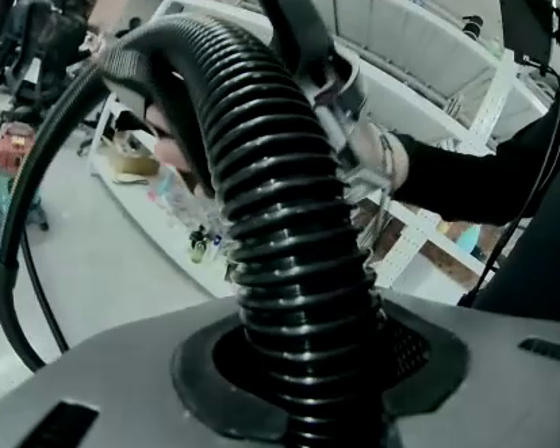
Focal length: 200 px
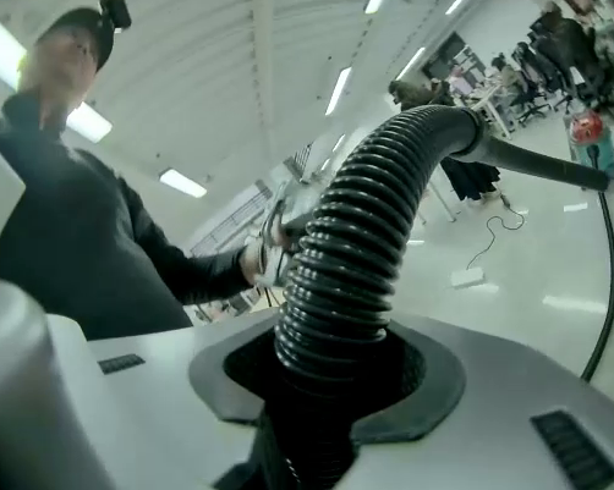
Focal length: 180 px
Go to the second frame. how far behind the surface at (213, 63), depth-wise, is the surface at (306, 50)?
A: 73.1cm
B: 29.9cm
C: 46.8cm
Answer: C
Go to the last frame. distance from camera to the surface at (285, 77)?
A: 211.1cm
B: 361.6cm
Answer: A
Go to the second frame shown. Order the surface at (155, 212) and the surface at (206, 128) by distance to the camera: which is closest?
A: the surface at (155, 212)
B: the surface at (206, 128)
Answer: B
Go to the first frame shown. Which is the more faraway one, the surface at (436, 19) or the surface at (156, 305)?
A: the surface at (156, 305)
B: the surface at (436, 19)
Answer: A
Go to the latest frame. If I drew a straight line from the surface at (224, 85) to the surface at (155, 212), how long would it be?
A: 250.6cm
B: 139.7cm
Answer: A
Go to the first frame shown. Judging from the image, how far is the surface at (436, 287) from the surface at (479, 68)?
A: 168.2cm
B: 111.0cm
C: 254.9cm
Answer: B
